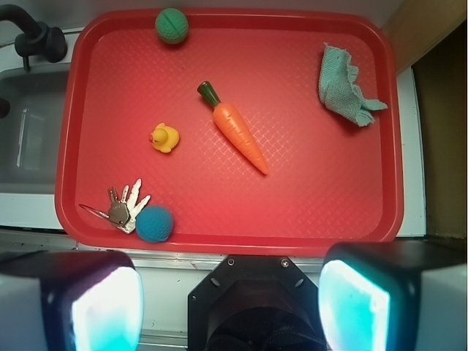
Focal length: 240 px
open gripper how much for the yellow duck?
30 mm wide.

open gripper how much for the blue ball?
39 mm wide.

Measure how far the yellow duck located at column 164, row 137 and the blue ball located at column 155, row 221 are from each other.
Roughly 96 mm in a straight line.

